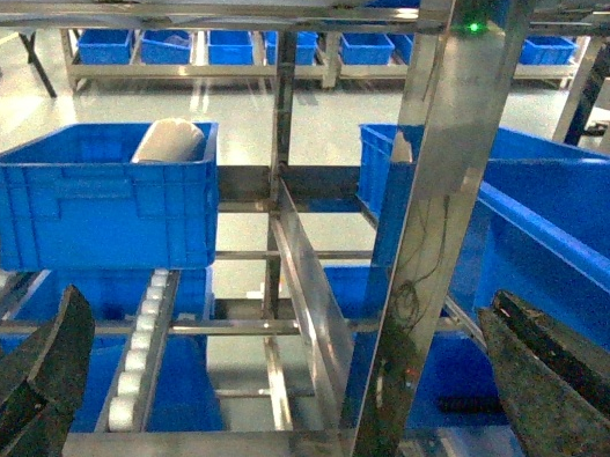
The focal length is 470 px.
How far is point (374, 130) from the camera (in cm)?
97.8
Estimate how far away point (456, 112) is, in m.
0.23
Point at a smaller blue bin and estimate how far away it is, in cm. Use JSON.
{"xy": [101, 199], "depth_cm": 64.1}
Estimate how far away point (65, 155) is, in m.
0.96
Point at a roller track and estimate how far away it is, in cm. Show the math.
Location: (141, 347)
Edge pixels: (126, 347), (162, 356)
Apparent size = sqrt((162 - 126)^2 + (356 - 347)^2) = 37 px
Actual size ≈ 4.4 cm
Depth = focal length * actual size / apparent size = 470 * 4.4 / 37 = 55.9 cm
